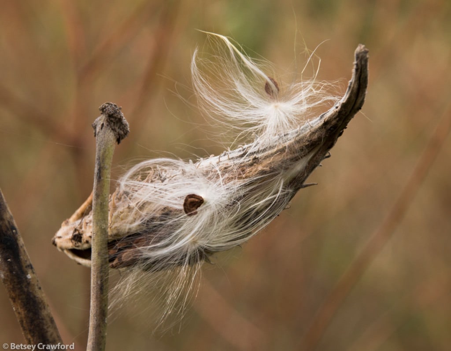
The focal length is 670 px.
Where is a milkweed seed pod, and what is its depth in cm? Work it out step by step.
Position in the image: (224, 181)
Edges: (84, 264), (366, 50)
Span in the image = √((366 − 84)² + (264 − 50)²) = 354 px
Real span ≈ 9.4 cm
Depth = focal length × real span ÷ span in the image = 670 × 9.4 ÷ 354 = 17.8 cm
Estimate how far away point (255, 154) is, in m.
0.170
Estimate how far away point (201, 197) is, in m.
0.167
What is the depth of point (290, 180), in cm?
16.9
